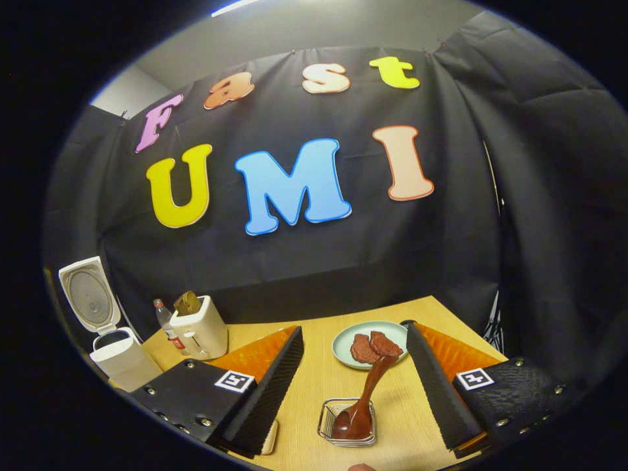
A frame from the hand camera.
I need to know which is nearer the camera, the spot at pixel [247, 95] or the spot at pixel [284, 377]. Reply in plain English. That would be the spot at pixel [284, 377].
Let me know the depth of the spot at pixel [392, 239]. Reply in plain English. The depth is 644 millimetres.
does the spot at pixel [210, 275] sit closer to the lens than the spot at pixel [328, 379] does
(Y/N) N
i need the depth for the spot at pixel [333, 217]
Reply in plain English. It's about 666 millimetres away.
Find the distance between the spot at pixel [199, 165] and the camera. Reply in plain English. Close to 665 millimetres.
In the actual world, the spot at pixel [210, 275] is how far from the spot at pixel [392, 239]? Reply in plain English. 666 millimetres or so.
